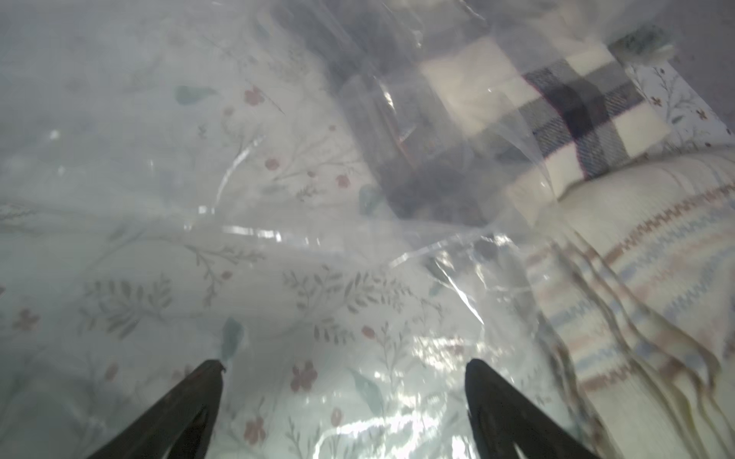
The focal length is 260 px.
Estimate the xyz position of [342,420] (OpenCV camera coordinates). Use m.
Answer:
(-0.007, 0.105, 0.149)

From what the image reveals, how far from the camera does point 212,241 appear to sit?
0.167 m

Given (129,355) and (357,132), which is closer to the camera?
(129,355)

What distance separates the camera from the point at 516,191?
18.7 cm

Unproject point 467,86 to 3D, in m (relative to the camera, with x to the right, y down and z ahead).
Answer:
(0.091, -0.106, 0.205)

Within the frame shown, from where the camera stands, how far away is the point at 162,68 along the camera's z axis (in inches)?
7.87

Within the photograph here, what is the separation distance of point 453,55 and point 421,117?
2.60 inches

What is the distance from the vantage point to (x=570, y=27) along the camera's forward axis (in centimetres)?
23.7

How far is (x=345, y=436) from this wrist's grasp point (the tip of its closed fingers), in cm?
8.1

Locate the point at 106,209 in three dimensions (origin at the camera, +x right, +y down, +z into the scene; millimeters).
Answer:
(-157, -10, 163)

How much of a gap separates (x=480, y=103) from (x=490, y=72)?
33mm

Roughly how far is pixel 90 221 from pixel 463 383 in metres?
0.252

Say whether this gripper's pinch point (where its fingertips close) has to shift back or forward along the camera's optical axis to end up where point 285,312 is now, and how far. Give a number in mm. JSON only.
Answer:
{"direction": "forward", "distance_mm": 66}

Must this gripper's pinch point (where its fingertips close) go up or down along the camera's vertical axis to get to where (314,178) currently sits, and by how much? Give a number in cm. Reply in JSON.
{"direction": "up", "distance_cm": 8.4}

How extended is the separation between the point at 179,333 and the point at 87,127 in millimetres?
151

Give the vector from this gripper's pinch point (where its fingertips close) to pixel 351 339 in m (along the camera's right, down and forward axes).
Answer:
(-0.001, 0.016, 0.067)

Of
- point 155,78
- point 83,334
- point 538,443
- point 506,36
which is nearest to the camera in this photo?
point 538,443

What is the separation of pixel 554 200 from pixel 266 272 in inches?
8.32

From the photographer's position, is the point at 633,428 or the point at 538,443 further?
the point at 633,428

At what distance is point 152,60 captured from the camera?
0.660 feet

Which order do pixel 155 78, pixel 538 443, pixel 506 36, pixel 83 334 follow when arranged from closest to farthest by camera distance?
pixel 538 443 → pixel 83 334 → pixel 155 78 → pixel 506 36

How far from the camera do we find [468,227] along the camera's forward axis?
187mm

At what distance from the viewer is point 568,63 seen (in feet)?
0.711

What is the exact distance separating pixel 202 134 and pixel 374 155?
0.128 m

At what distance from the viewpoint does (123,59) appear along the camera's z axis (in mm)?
198

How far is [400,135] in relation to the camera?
0.200 metres

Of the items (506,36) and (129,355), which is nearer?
(129,355)
